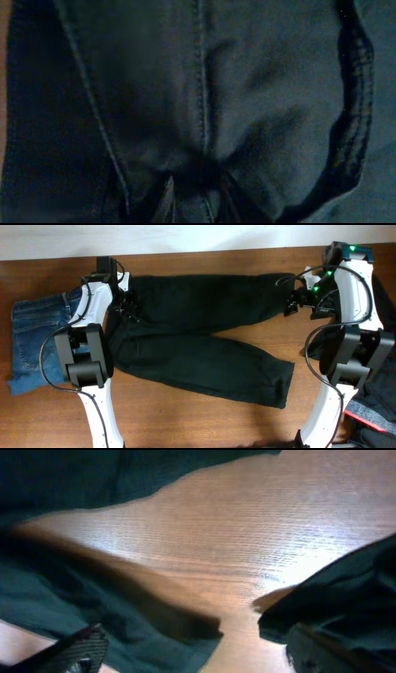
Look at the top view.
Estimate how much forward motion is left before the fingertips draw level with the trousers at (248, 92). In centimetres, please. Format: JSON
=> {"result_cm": 2.5}
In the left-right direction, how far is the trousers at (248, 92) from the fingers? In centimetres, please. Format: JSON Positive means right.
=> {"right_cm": 2.6}
